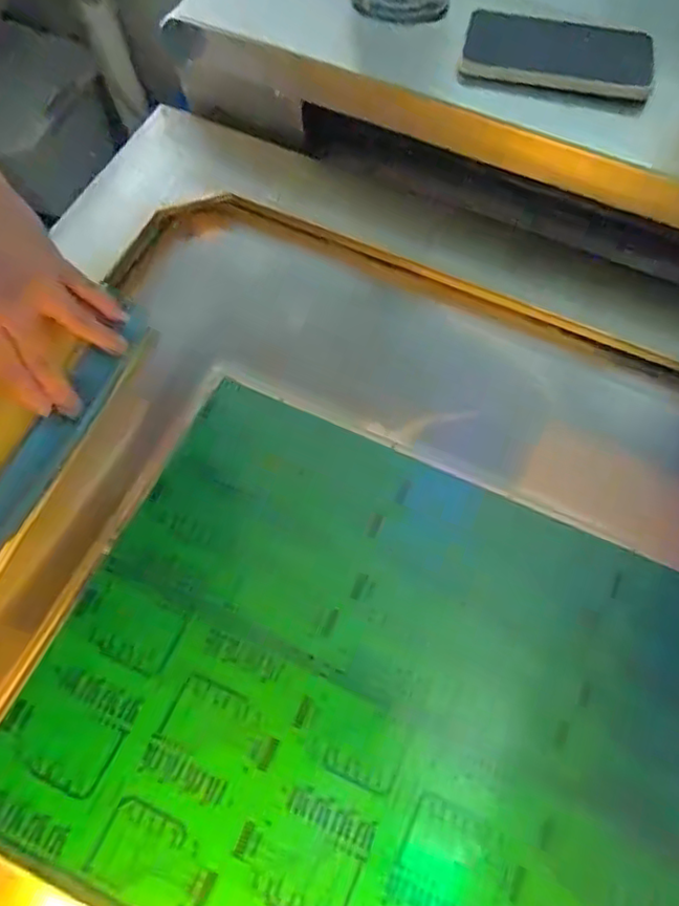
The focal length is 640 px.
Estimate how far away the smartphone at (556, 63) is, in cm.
53.2
